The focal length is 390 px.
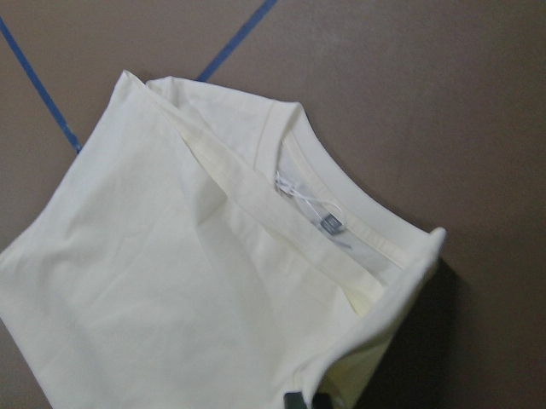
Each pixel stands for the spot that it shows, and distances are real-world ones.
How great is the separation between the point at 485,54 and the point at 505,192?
96 mm

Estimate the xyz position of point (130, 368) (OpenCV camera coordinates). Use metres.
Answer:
(-0.127, 0.147, 0.349)

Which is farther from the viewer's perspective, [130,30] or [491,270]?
[130,30]

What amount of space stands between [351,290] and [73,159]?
0.31 meters

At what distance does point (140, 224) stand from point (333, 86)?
20.9cm

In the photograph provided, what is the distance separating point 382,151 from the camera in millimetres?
286

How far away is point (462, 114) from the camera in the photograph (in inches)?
10.64

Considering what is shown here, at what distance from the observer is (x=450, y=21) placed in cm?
28.1

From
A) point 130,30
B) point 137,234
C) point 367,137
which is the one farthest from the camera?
point 130,30

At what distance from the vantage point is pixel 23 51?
46.7cm

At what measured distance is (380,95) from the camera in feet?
0.96

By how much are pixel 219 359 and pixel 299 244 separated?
11.4 cm

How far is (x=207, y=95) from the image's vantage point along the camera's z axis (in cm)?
33.8

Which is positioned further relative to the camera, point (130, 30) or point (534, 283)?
point (130, 30)

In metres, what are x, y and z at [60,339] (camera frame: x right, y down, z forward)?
(-0.209, 0.134, 0.385)

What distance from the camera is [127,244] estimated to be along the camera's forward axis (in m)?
0.36

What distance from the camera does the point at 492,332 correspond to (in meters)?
0.25

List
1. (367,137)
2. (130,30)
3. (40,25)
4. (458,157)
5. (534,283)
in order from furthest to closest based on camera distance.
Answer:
(40,25), (130,30), (367,137), (458,157), (534,283)

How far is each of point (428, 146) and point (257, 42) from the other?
0.558ft

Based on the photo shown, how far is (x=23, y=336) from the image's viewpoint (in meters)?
0.41

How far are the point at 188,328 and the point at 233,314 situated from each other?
4.5 centimetres

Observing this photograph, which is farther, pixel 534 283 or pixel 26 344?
pixel 26 344

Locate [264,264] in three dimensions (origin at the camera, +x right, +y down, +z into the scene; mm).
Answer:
(-8, 48, 311)
